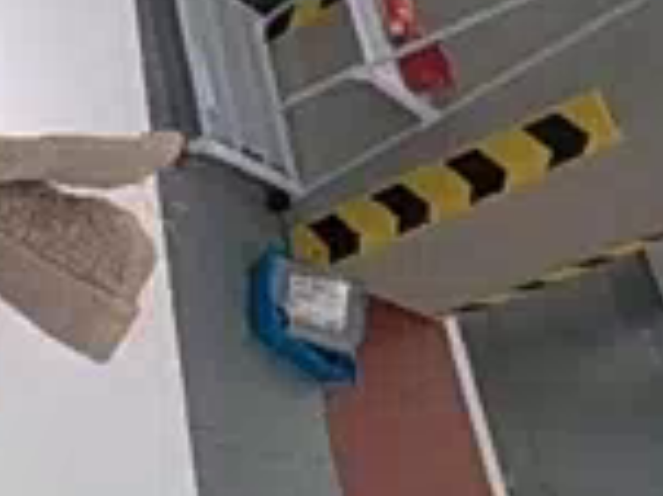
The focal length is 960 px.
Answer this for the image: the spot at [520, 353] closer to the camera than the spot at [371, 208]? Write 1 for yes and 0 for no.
0
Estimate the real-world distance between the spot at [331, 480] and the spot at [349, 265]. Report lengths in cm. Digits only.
56
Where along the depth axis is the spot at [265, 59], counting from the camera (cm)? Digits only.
250
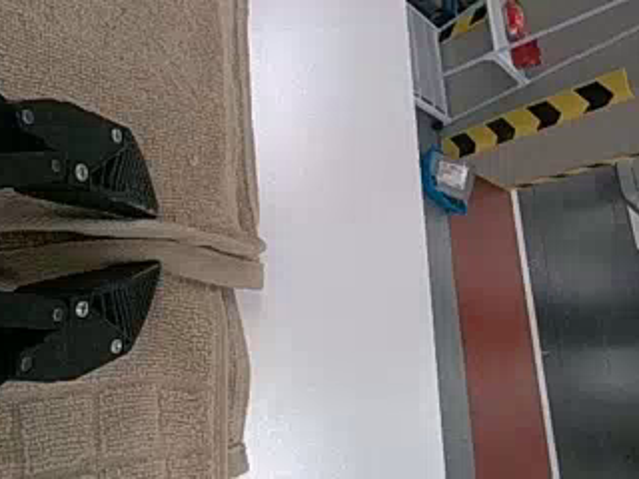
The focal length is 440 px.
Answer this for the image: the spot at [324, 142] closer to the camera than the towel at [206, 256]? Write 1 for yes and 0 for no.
0
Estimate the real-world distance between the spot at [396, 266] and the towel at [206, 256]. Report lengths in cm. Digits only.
19
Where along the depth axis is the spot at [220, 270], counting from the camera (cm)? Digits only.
23
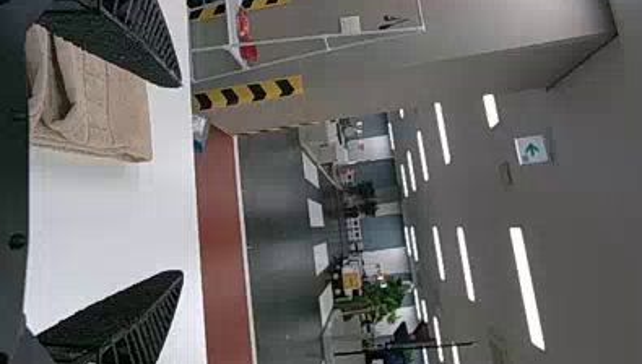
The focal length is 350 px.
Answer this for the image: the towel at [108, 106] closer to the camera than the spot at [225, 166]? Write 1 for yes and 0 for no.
1
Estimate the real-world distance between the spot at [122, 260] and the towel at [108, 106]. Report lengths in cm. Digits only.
19
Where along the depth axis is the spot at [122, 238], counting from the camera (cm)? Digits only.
44
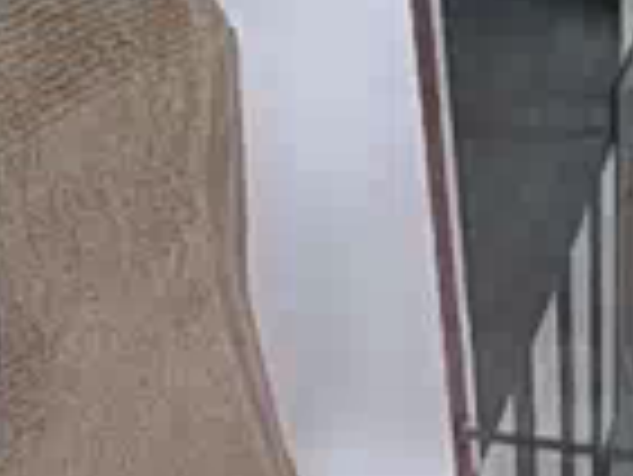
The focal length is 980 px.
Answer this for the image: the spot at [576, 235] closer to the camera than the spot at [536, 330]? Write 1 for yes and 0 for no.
0
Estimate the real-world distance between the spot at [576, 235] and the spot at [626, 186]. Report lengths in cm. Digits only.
145
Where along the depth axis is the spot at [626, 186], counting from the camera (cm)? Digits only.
638
